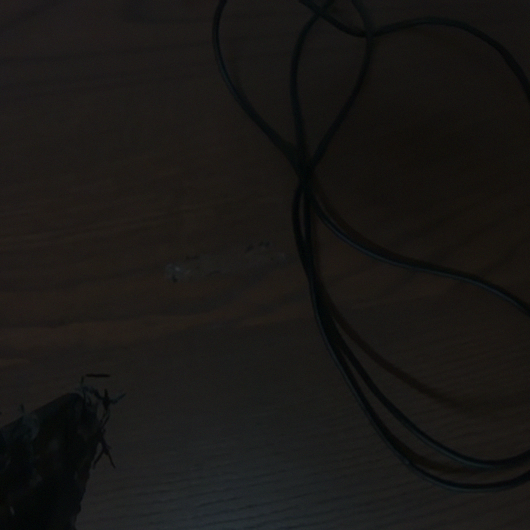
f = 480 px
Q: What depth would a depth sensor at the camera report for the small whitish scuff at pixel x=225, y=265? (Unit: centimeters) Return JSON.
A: {"answer_cm": 32.2}
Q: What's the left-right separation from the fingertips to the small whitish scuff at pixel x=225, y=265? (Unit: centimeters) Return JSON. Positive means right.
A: {"right_cm": -6.7}
